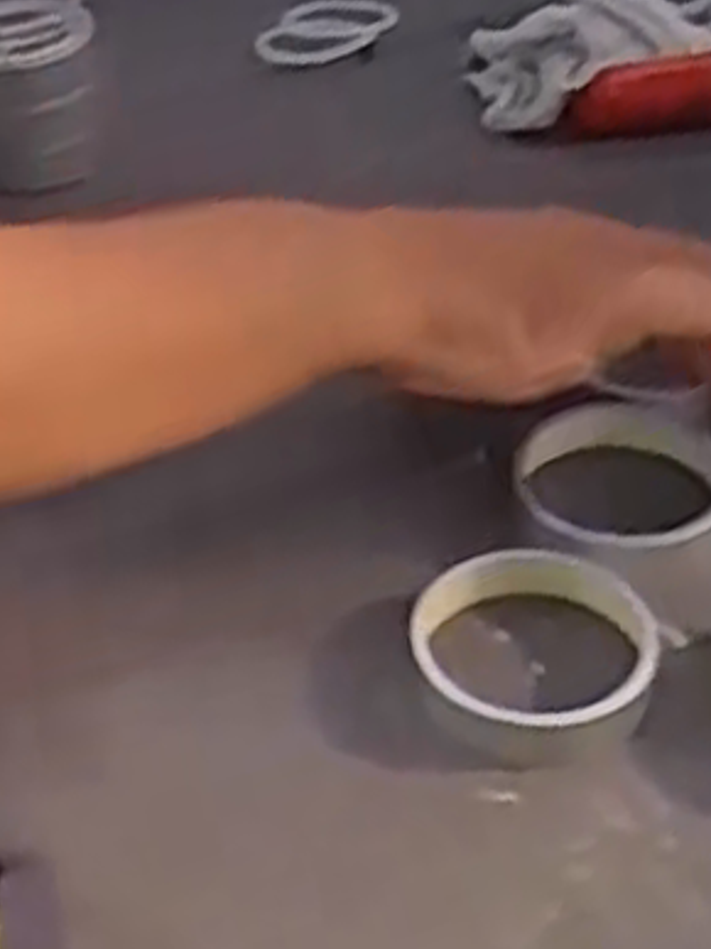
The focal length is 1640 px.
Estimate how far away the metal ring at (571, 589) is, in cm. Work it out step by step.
Edge pixels: (408, 638), (660, 638)
True size ≈ 7.0 cm
Size in the image = 660 - 408 = 252 px
Depth = focal length × true size / size in the image = 1640 × 7.0 / 252 = 45.6 cm
